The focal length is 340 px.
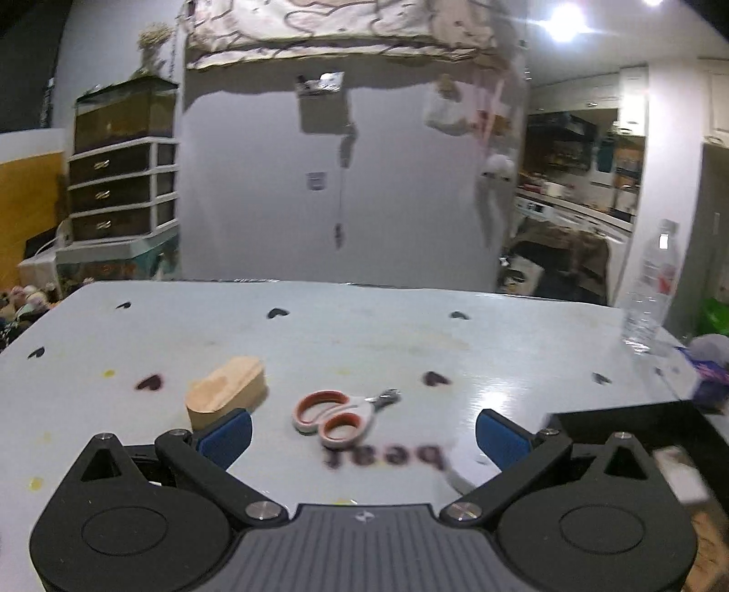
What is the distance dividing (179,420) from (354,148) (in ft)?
3.077

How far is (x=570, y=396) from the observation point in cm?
32.4

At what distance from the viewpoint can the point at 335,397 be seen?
0.298 meters

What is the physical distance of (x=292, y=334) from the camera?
1.313ft

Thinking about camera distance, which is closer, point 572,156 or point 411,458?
point 411,458

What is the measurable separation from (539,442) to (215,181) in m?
1.121

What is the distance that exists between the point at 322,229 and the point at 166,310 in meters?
0.704

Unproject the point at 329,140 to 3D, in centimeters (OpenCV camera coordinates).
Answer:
(-10.3, -58.2, 91.5)

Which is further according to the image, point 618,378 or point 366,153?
point 366,153

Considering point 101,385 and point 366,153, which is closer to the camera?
point 101,385

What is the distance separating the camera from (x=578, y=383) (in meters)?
0.347

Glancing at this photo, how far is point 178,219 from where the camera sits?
0.967 m

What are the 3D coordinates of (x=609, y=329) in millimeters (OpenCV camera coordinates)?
(443, -7, 497)

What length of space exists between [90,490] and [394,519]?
0.068 m

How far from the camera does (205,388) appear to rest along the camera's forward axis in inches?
10.22

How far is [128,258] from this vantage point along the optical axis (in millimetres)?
736

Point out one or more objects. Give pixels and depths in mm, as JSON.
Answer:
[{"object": "pale table", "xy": [456, 351], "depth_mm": 396}, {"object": "light wooden block", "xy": [226, 390], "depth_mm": 261}]

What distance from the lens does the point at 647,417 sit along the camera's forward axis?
0.212m
